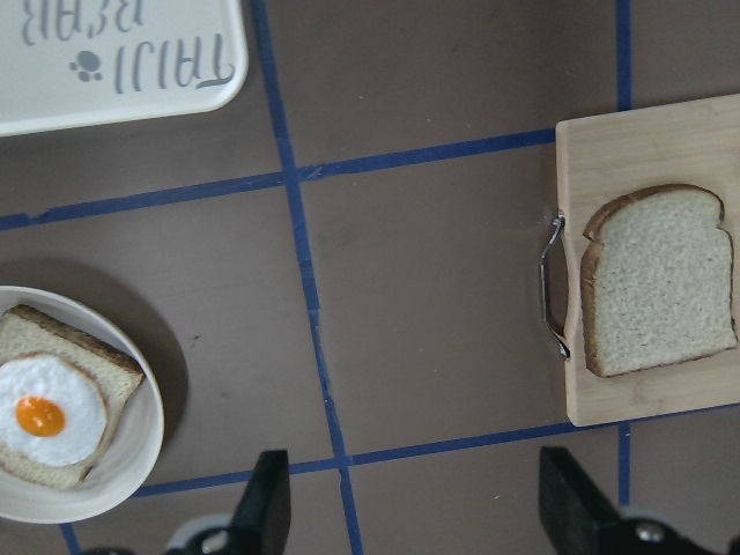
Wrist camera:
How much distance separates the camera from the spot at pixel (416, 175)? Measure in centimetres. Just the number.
38.0

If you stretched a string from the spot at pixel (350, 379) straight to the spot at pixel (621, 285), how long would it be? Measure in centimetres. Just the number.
21.5

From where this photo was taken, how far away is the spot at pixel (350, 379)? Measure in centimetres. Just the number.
42.7

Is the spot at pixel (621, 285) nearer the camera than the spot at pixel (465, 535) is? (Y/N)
Y

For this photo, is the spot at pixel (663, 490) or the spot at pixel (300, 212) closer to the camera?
spot at pixel (300, 212)

